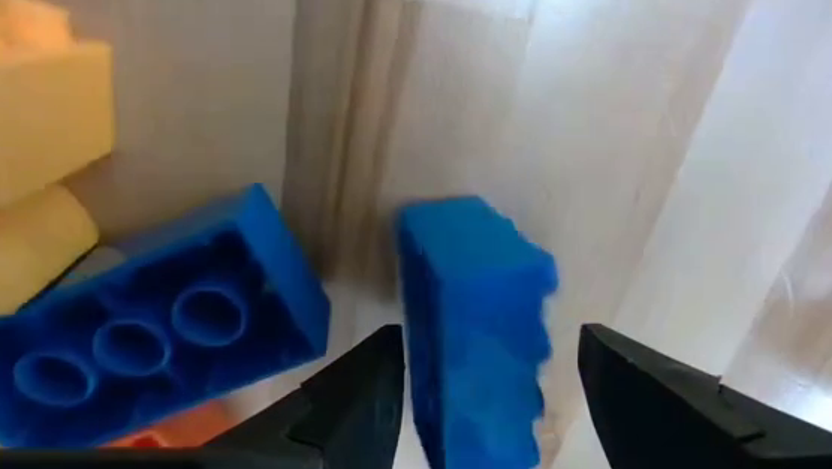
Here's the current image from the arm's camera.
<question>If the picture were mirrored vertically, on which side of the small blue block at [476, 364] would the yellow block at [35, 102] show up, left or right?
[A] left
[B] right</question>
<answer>A</answer>
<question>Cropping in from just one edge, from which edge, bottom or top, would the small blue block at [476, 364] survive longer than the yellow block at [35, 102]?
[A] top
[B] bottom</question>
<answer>A</answer>
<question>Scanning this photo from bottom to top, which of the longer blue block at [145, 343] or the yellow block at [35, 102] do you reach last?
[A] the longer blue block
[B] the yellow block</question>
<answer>B</answer>
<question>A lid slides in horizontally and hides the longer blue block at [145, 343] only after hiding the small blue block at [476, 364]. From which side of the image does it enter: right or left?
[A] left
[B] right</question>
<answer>B</answer>
